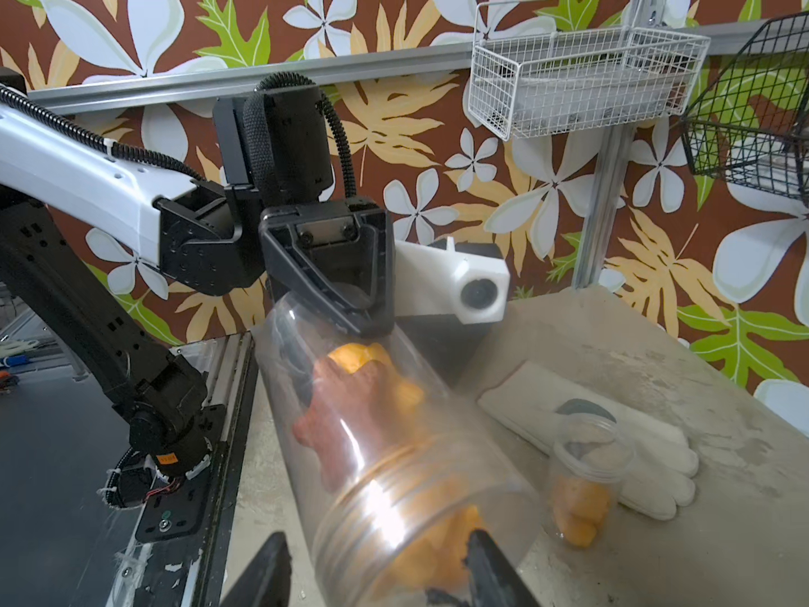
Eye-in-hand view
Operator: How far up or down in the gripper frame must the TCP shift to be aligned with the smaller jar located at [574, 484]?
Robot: Down by 7.3 inches.
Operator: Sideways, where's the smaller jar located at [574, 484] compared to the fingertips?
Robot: Right by 7.2 inches.
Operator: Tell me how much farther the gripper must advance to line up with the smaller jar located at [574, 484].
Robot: 7.8 inches.
